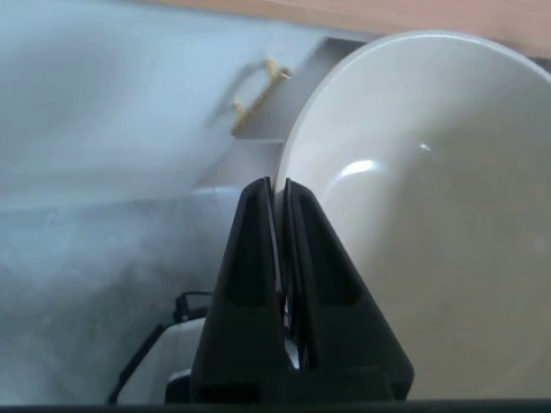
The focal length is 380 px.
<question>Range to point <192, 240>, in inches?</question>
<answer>38.9</answer>
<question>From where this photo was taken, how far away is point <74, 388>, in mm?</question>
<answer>816</answer>
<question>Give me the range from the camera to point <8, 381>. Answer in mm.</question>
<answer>757</answer>
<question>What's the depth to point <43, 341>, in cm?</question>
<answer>79.1</answer>
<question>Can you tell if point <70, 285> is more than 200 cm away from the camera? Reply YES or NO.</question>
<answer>NO</answer>
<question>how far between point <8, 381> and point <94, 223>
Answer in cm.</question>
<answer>38.3</answer>
